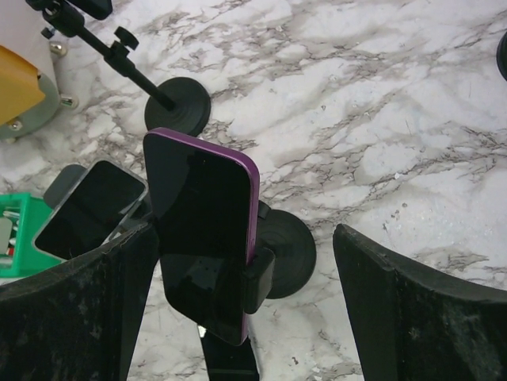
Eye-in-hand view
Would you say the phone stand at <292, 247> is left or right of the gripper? right
